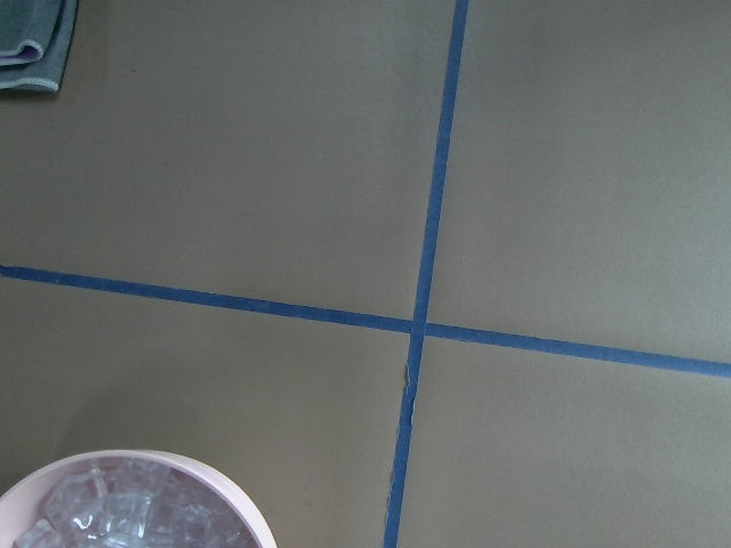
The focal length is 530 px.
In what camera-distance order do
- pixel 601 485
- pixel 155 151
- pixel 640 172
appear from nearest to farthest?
pixel 601 485 < pixel 640 172 < pixel 155 151

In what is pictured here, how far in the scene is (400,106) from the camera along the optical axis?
42.2 centimetres

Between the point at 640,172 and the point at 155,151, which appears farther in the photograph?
the point at 155,151

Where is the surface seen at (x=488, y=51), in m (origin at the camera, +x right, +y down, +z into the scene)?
(0.097, -0.177, 0.423)

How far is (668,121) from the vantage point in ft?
1.337

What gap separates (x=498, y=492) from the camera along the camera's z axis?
0.383 m

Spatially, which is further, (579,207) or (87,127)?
(87,127)

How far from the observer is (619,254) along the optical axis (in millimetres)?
398

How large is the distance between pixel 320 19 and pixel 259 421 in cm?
32.6

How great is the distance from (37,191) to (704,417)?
0.544 meters

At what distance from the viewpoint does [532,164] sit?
410 millimetres

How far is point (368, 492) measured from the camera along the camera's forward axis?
38.8 centimetres

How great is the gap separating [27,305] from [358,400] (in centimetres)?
27.4

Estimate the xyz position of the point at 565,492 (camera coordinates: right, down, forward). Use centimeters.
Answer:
(14.3, 15.9, 38.0)

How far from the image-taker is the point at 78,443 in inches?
15.96

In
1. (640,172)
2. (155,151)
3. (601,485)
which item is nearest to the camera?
(601,485)

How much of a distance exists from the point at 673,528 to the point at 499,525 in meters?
0.122

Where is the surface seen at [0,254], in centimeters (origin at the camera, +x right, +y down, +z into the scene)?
(-29.7, -1.5, 42.7)

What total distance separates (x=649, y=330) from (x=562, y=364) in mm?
69

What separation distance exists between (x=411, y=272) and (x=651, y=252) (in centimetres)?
18.0

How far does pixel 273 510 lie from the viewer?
390 mm

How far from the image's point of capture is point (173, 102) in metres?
0.434
